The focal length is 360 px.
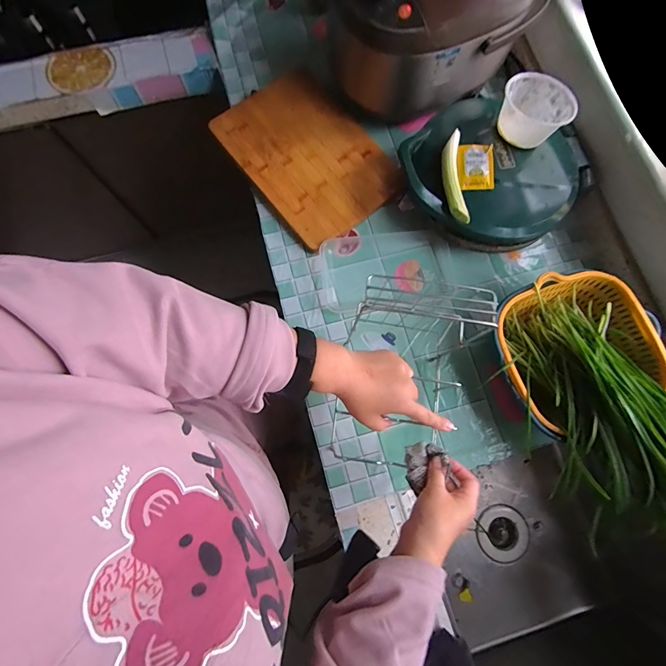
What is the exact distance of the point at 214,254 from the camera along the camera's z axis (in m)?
1.572

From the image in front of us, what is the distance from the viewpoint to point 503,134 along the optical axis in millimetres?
592

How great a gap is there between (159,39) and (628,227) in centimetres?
103.8

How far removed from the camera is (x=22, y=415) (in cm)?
17.3

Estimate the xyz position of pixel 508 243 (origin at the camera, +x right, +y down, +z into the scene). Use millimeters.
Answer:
(297, -151, 602)

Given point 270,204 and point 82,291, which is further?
point 270,204

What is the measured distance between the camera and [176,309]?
0.977 feet

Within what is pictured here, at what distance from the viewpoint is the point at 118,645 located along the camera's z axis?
0.549 ft

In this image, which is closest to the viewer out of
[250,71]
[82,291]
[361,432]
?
[82,291]

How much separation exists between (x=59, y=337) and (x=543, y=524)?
922 millimetres

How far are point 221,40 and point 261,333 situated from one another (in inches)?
31.90

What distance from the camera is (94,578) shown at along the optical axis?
173 millimetres

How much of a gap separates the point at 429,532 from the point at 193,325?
32.5cm

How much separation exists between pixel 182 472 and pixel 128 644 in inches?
3.16

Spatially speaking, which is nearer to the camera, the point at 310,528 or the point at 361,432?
the point at 361,432

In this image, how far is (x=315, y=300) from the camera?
65.8 cm

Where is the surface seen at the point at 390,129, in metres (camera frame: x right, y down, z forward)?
(0.118, -0.415, 0.728)

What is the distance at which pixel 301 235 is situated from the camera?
0.666 m

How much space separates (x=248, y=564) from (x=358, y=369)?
0.227 m

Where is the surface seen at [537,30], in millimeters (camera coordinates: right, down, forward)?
(386, -571, 675)

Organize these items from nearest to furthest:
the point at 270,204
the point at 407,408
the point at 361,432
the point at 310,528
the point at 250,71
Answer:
the point at 407,408 < the point at 361,432 < the point at 270,204 < the point at 250,71 < the point at 310,528

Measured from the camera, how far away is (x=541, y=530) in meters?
0.764

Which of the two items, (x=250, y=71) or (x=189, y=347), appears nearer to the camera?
(x=189, y=347)
